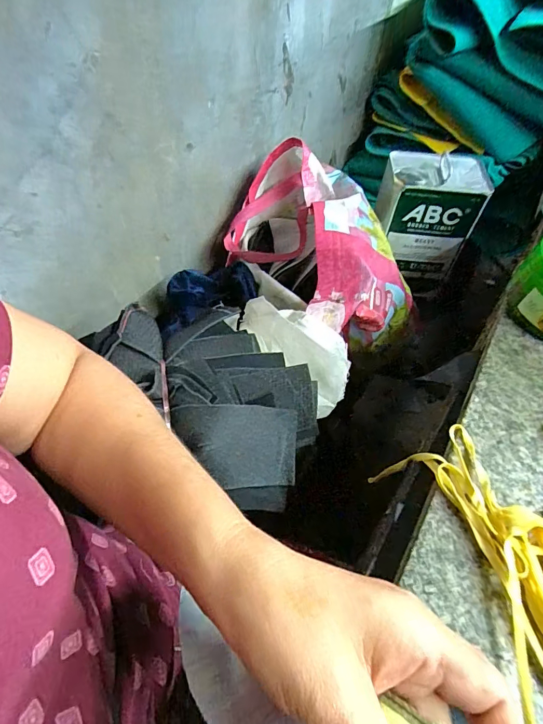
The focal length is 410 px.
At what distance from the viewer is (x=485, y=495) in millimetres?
278

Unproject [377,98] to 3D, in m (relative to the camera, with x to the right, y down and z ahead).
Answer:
(0.222, -0.552, 0.852)

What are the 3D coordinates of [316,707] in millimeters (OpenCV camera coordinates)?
(15, 118, 138)

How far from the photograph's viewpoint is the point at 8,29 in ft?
1.189

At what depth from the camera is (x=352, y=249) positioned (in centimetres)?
51.6

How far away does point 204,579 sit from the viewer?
17.3 cm

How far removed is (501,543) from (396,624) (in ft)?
0.466

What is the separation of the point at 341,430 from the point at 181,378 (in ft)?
1.119

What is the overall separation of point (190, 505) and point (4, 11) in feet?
1.456

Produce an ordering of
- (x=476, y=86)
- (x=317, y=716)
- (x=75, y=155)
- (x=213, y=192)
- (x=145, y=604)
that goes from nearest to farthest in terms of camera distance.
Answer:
(x=317, y=716) → (x=145, y=604) → (x=75, y=155) → (x=213, y=192) → (x=476, y=86)

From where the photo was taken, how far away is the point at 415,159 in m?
0.660

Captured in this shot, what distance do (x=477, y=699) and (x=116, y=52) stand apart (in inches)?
22.49

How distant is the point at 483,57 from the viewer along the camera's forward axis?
0.712 metres

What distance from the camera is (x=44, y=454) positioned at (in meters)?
0.257

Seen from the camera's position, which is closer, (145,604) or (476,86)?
(145,604)

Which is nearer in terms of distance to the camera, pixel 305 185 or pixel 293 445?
pixel 293 445

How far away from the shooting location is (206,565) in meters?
0.176

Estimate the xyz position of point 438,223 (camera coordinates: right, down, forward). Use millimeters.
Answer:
(271, -225, 659)

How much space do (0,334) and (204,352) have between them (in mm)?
229

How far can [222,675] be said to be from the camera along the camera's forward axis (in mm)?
198

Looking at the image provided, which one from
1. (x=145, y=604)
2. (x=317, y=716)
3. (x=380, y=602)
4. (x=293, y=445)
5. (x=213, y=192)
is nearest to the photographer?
(x=317, y=716)

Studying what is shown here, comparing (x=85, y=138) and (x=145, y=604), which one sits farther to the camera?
(x=85, y=138)

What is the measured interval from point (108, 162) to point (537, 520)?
1.776ft
